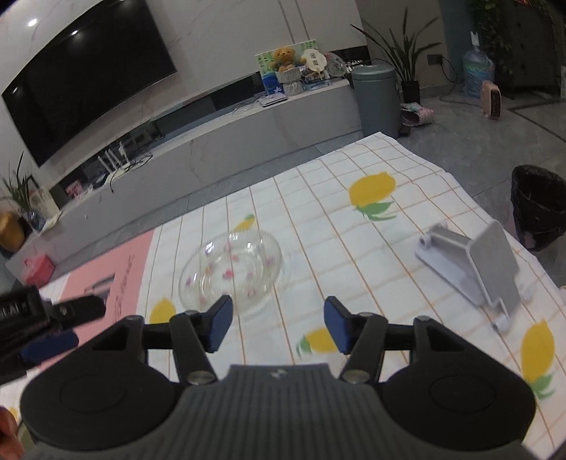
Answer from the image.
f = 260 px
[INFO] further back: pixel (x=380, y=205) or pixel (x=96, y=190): pixel (x=96, y=190)
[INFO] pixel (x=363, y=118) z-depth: 1.3 m
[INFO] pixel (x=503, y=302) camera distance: 0.2 m
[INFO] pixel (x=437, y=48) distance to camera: 1.3 m
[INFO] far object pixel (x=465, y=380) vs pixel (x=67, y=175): pixel (x=67, y=175)
